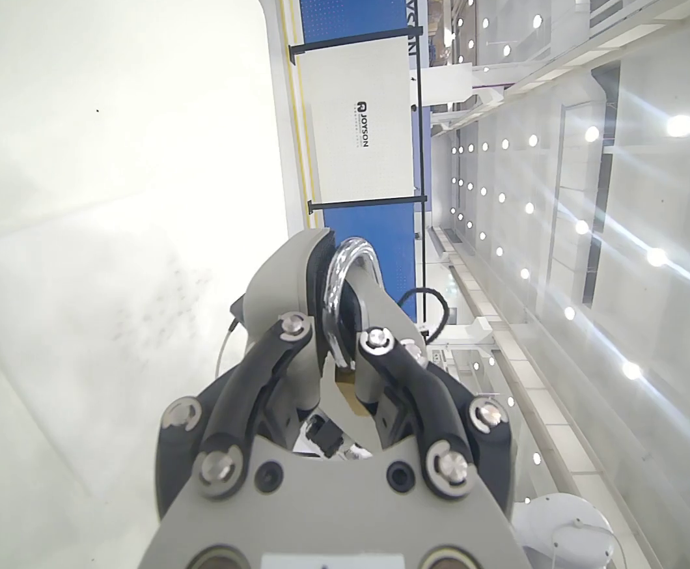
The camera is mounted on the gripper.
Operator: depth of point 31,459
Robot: About 18.0cm
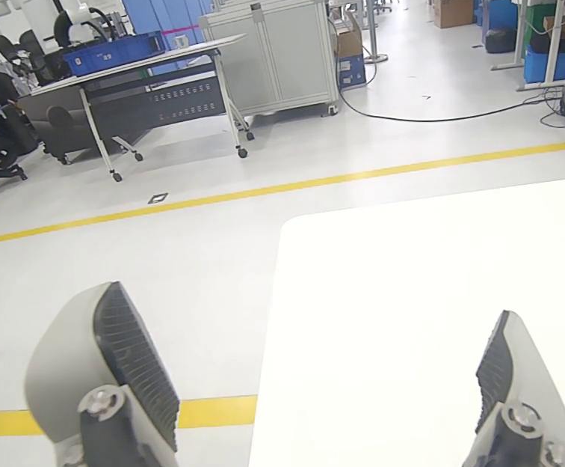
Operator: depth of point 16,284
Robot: About 220.4cm
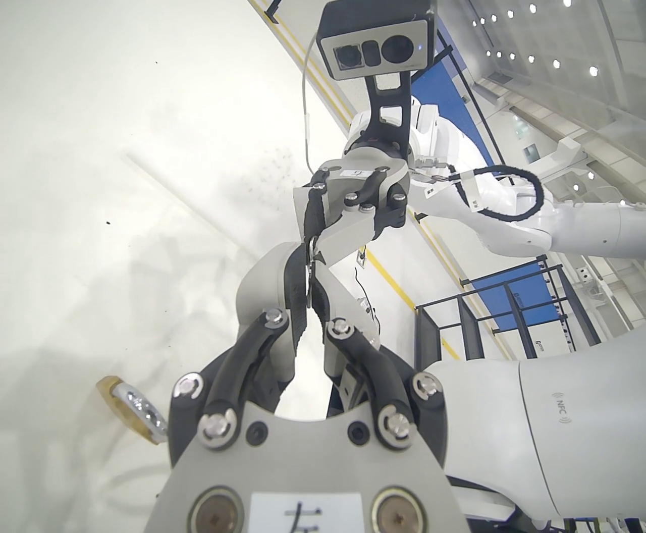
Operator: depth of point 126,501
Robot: About 12.6cm
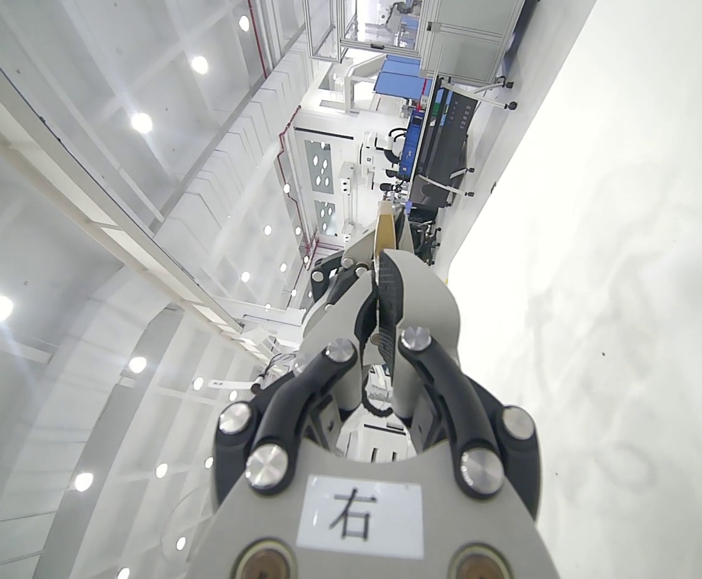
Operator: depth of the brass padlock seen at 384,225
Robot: About 17.3cm
